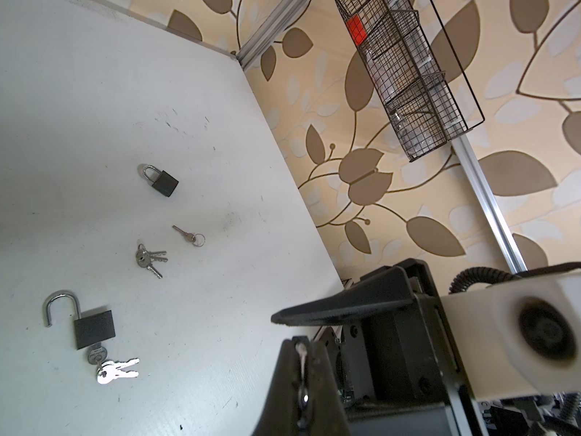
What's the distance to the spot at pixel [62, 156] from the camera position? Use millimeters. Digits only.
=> 318
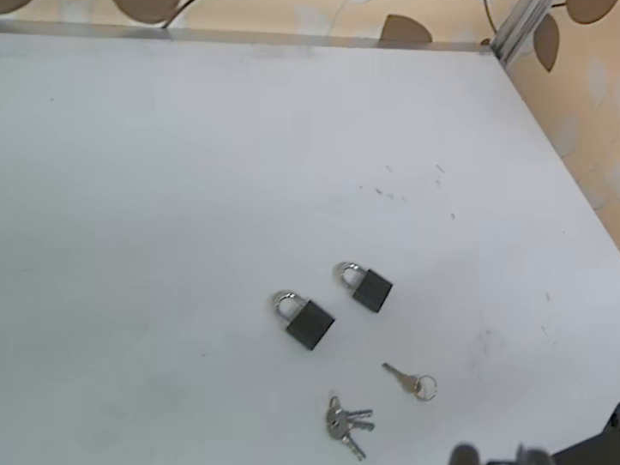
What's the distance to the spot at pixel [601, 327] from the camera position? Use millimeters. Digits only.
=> 631
